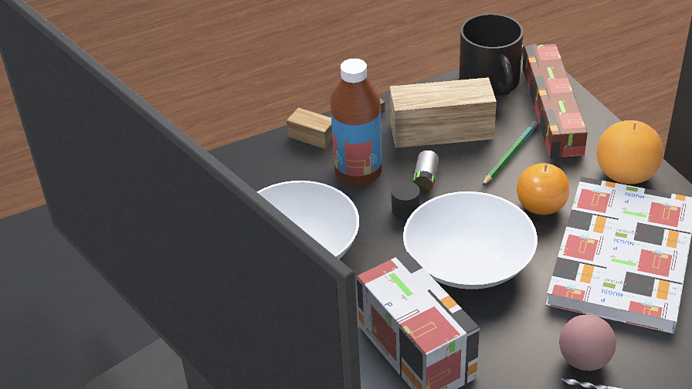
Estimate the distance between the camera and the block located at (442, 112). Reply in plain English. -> 1.37 metres.
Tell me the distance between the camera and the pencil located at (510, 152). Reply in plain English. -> It's about 1.37 metres away.
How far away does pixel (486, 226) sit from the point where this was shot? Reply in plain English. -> Around 1.27 metres.
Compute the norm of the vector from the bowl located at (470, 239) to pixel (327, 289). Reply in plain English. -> Somewhere around 0.58 metres.
